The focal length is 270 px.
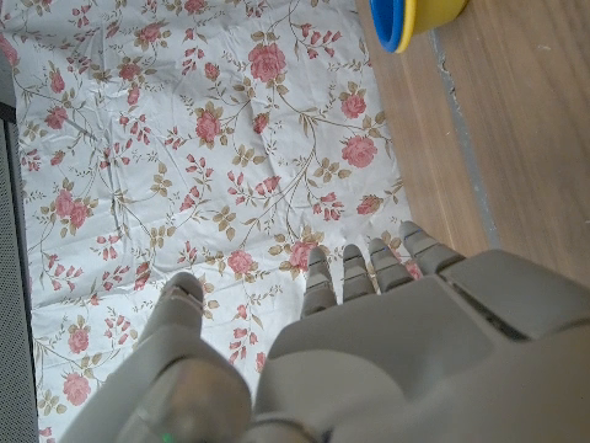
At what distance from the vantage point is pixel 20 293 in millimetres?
1258

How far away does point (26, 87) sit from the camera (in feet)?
2.522

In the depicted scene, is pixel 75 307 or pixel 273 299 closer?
pixel 273 299

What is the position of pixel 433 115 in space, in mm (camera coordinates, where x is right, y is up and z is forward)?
(148, 104, 282)

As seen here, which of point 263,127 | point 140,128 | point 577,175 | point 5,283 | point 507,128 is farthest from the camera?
point 5,283

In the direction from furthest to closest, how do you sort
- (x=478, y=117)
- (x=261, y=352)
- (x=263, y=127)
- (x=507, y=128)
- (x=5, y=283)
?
1. (x=5, y=283)
2. (x=263, y=127)
3. (x=261, y=352)
4. (x=478, y=117)
5. (x=507, y=128)

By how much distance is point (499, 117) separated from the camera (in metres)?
0.174

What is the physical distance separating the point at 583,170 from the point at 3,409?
1.710m

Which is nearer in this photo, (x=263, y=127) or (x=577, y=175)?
(x=577, y=175)

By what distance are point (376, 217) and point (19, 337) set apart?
1523 mm

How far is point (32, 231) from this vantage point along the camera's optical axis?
0.693 m

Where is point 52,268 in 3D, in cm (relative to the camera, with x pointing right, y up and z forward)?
(-54.1, -9.9, 66.4)

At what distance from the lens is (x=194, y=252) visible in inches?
22.95

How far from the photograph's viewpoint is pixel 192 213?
1.973 ft

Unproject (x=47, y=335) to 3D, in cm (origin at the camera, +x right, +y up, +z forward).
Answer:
(-53.2, -22.7, 63.8)

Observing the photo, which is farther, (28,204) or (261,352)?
(28,204)

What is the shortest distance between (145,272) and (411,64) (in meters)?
0.597

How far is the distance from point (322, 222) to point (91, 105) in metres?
0.614

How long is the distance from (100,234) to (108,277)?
0.093 metres

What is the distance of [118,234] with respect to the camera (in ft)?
2.111

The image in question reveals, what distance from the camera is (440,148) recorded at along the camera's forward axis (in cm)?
28.4

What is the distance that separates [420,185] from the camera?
385 millimetres

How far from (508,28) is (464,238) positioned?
0.599 feet
